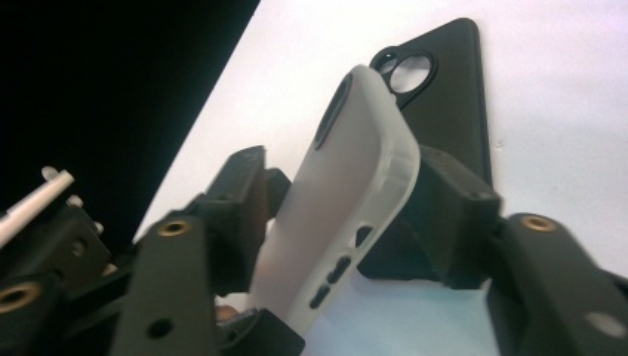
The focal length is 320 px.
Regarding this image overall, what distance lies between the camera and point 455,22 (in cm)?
20.5

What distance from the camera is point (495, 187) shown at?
0.531 ft

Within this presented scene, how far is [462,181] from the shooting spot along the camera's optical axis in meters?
0.081

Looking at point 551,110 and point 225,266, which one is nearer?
point 225,266

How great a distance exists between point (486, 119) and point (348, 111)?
0.105 metres

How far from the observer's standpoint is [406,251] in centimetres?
17.1

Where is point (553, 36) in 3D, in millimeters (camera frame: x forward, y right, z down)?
(170, 128, -76)

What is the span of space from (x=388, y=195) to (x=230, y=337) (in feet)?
0.202

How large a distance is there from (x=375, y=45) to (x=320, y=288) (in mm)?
231

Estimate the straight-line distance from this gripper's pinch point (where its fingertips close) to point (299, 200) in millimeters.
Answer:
23

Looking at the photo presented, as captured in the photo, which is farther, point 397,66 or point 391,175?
point 397,66

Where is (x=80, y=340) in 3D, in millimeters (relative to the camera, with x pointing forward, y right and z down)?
(65, -47, 33)

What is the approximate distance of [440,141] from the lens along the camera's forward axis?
0.181 meters

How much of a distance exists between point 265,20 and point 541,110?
0.379 metres

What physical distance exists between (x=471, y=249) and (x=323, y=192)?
1.83 inches

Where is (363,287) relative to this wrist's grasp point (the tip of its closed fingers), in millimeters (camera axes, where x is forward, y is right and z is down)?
(79, 21, 56)

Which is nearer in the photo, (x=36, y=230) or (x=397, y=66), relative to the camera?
(x=36, y=230)

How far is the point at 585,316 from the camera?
1.93 inches

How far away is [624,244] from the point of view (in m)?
0.123

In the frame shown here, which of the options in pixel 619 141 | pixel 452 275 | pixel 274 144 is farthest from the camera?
pixel 274 144

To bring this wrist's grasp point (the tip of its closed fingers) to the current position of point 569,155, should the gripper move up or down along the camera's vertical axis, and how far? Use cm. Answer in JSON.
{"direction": "up", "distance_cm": 1.9}

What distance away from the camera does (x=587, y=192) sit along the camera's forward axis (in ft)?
0.446

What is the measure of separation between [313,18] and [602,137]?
292 millimetres

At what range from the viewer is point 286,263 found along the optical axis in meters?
0.117

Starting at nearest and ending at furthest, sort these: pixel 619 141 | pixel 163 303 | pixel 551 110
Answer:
pixel 163 303 < pixel 619 141 < pixel 551 110

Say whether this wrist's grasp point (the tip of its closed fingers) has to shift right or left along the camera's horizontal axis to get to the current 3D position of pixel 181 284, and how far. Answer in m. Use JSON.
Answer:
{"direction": "left", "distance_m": 0.033}

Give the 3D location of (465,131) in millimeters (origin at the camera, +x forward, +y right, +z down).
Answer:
(174, 83, -26)
